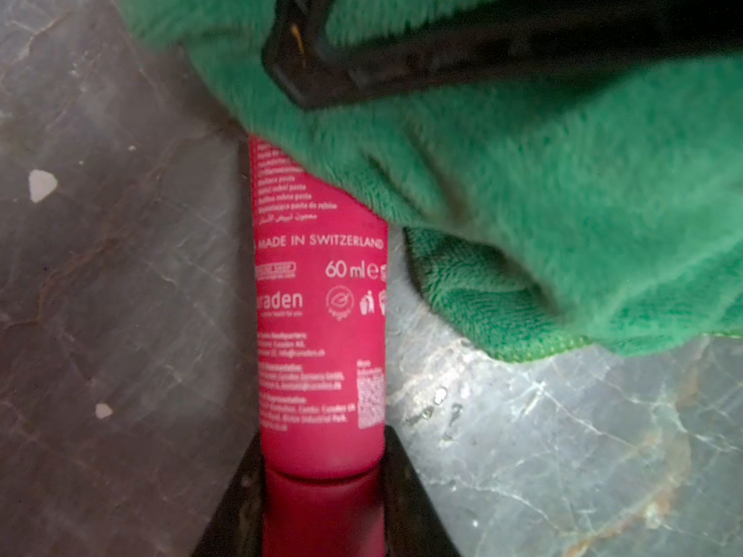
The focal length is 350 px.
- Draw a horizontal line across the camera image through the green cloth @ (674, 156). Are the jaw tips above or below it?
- below
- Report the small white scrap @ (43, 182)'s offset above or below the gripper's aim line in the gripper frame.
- 5.8 centimeters up
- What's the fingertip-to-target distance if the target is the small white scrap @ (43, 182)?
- 10.7 centimeters
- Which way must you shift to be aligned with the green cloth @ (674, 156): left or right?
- right
